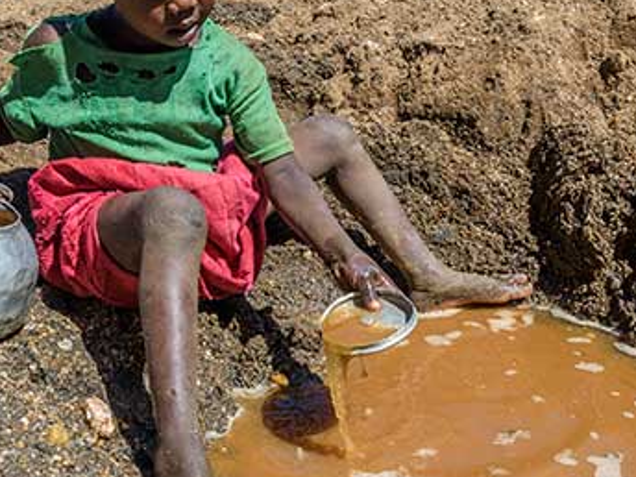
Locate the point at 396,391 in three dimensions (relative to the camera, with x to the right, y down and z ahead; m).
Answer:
(0.19, 0.37, 2.39)

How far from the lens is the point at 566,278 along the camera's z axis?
2820mm

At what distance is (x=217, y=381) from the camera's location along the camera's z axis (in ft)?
7.84

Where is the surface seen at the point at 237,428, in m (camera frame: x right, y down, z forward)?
(-0.18, 0.43, 2.31)

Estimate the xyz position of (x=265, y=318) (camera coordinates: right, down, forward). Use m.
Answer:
(-0.14, 0.21, 2.64)

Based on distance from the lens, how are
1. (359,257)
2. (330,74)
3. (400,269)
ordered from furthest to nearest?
1. (330,74)
2. (400,269)
3. (359,257)

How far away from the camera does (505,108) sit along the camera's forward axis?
3.06 metres

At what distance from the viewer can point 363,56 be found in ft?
10.9

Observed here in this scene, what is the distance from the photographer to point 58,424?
202cm

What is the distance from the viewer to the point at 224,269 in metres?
2.23

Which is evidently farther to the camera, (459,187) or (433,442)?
(459,187)

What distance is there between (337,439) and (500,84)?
1378 millimetres

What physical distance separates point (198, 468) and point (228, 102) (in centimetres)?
80

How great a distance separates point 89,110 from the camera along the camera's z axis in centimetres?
221

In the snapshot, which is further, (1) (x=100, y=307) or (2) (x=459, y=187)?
(2) (x=459, y=187)

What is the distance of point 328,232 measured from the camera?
215 centimetres

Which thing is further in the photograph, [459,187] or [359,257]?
[459,187]

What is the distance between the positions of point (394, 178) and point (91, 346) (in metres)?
1.13

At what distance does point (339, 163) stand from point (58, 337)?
0.80 m

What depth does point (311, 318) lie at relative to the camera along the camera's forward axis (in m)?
2.68

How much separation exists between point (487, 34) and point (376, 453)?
63.9 inches

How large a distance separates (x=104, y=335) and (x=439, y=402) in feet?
2.64

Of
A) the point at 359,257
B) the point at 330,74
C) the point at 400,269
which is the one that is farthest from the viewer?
the point at 330,74
